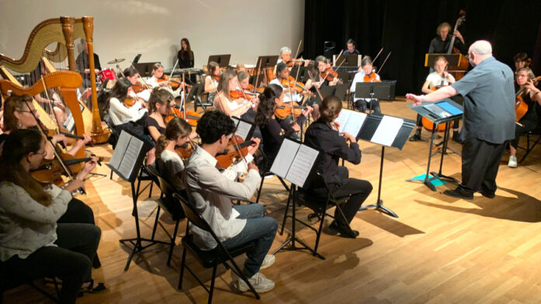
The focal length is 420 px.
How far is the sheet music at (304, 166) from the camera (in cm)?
284.0
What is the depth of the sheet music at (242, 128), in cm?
407.4
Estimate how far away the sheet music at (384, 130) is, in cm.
374.0
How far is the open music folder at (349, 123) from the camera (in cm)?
382.4
